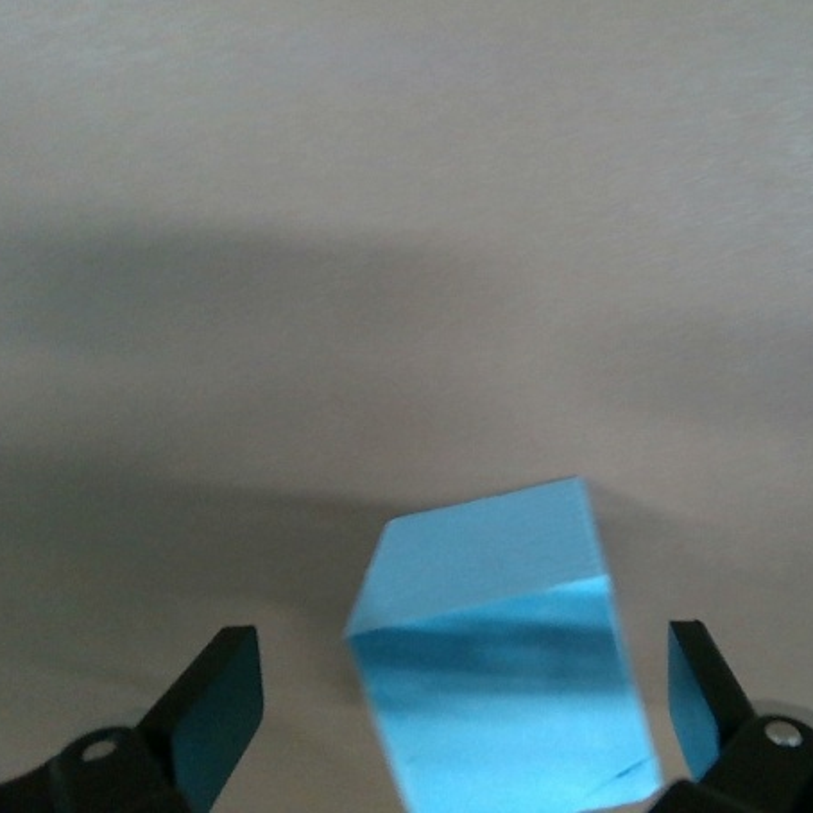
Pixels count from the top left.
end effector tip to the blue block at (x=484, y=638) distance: 1.4 cm
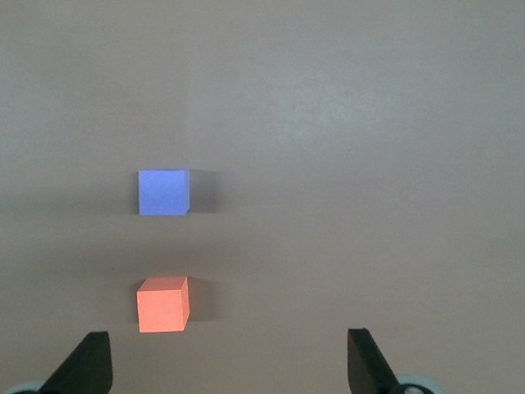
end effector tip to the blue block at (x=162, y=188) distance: 38.8 cm
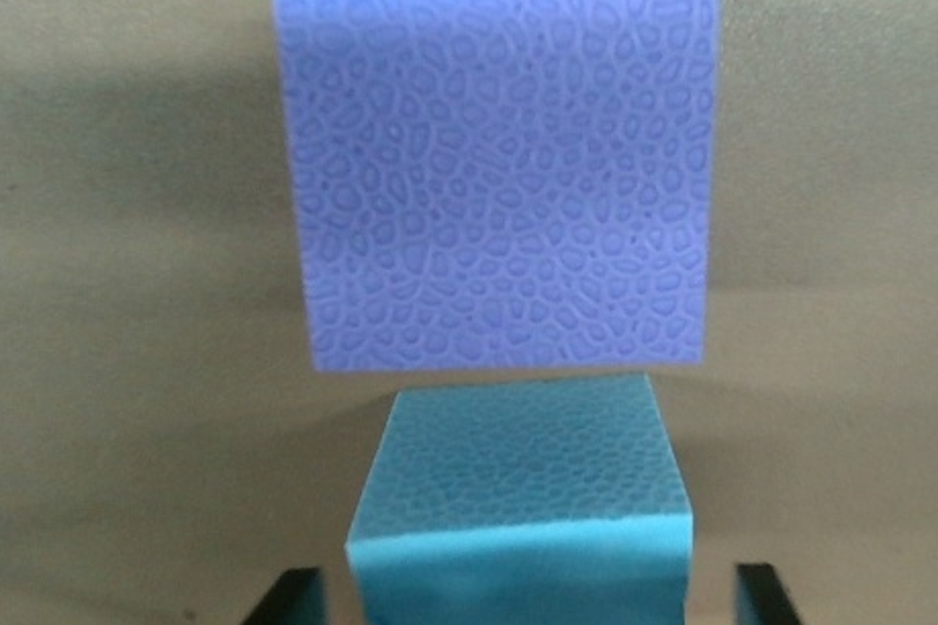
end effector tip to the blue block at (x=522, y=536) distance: 4.1 cm
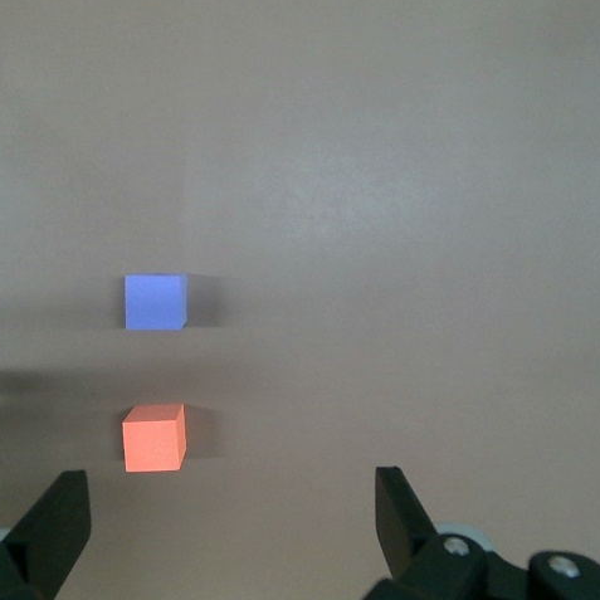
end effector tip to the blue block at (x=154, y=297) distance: 38.5 cm
